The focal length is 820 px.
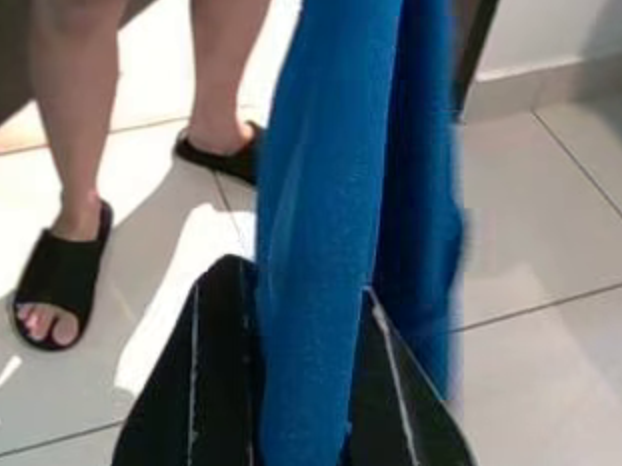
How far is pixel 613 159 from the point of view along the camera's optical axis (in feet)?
4.224

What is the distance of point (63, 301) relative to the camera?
1.005 m

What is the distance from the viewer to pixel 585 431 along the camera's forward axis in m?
1.002

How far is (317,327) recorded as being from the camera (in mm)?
71

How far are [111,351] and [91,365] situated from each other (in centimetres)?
3.0

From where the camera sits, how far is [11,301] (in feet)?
3.409

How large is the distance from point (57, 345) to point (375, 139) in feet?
3.219

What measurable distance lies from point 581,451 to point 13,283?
726mm

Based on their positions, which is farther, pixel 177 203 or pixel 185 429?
pixel 177 203

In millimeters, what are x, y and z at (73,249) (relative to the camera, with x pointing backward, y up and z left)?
(-1047, -21, 313)

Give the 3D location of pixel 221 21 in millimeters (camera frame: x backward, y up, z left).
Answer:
(-1014, 270, 114)

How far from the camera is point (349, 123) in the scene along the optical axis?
0.075 meters

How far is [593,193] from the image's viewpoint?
123.6cm

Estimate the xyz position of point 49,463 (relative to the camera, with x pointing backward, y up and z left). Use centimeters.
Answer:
(-91.0, -25.9, 29.6)

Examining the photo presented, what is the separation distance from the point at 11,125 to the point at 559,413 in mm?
866

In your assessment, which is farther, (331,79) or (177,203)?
(177,203)

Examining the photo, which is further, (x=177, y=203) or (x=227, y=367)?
(x=177, y=203)

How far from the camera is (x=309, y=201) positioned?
71 millimetres

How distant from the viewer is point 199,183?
119.1 cm

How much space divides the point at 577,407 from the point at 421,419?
1.008 m
